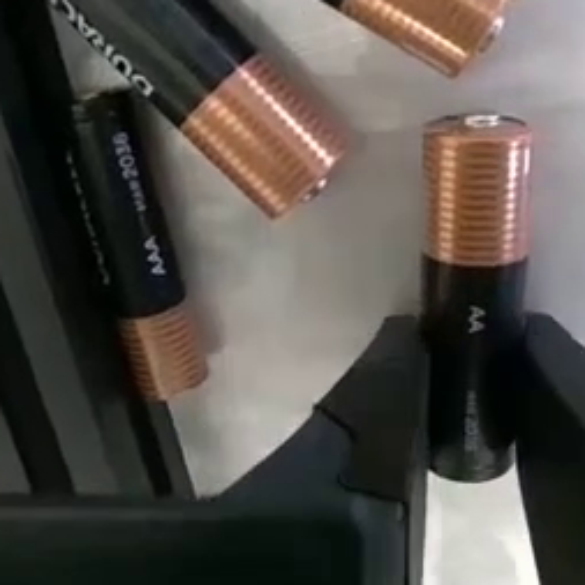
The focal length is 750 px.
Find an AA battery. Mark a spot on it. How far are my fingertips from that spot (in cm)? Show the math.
Where the fingertips would meet: pixel (443, 353), depth: about 11.0 cm
AA battery: pixel (472, 274), depth: about 9.0 cm
Ahead = object depth - fingertip depth = 9.0 - 11.0 = -2.0 cm
Right of the fingertips: about 0.2 cm
Down from the fingertips: about -1.3 cm
Total distance = sqrt(ahead^2 + right^2 + down^2) = sqrt((-2.0)^2 + 0.2^2 + (-1.3)^2) = 2.4 cm
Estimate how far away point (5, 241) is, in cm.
8.4
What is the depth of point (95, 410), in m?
0.09
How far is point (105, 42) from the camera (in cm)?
8.3
